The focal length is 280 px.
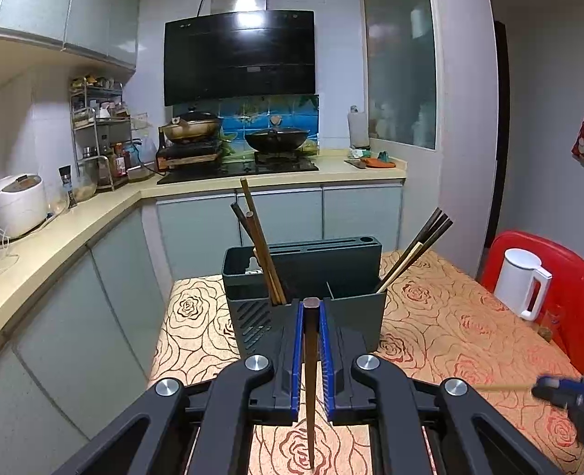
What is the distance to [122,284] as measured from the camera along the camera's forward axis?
0.91 metres

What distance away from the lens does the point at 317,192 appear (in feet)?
3.92

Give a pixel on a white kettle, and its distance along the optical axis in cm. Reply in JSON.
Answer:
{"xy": [521, 283], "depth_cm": 62.9}

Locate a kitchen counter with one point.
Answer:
(31, 255)

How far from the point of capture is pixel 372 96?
146.5 cm

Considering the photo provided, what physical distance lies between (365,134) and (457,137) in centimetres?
73.4

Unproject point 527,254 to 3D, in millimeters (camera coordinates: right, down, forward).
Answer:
(737, 52, 666)

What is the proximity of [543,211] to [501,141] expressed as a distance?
2.154 feet

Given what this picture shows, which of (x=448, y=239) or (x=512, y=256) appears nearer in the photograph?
(x=512, y=256)

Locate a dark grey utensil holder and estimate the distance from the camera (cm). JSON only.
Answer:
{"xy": [308, 283], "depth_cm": 38.3}

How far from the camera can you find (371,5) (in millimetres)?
1198

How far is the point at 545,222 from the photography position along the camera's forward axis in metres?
1.47

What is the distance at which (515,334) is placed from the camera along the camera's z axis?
1.215 feet

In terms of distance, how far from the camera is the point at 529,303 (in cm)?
63.7

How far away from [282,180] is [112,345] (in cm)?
90.5

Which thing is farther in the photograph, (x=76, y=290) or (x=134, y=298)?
(x=134, y=298)

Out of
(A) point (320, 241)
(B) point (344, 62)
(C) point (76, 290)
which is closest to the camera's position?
(A) point (320, 241)

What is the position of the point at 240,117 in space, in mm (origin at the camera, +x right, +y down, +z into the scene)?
(-306, -699, 1536)

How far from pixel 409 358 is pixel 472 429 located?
38.3 cm

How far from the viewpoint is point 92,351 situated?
634 millimetres

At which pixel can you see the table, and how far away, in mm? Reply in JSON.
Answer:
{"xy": [446, 325], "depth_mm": 432}

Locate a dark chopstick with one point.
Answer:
[310,394]
